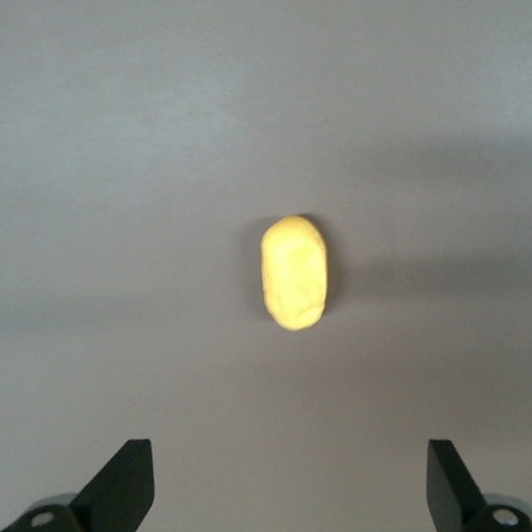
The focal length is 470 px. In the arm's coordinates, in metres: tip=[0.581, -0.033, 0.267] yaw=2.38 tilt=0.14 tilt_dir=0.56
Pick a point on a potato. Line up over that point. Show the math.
Potato: pixel (294, 272)
Spot straight below the gripper: (316, 310)
Gap right in the picture ≈ -0.016 m
Gap up in the picture ≈ 0.033 m
Picture right, in the arm's axes = (cos(yaw), sin(yaw)) = (cos(2.38), sin(2.38)) = (-0.724, 0.690)
Picture up, in the arm's axes = (-sin(yaw), cos(yaw)) = (-0.690, -0.724)
Move = gap right · picture right + gap up · picture up = -0.016 · (-0.724, 0.690) + 0.033 · (-0.690, -0.724) = (-0.011, -0.035) m
Target = tip + move = (0.581, -0.033) + (-0.011, -0.035) = (0.570, -0.068) m
Length of the move = √((-0.011)² + (-0.035)²) = 0.037 m
Lined up to begin with (within 0.02 m)? 0.037 ≥ 0.02, so no
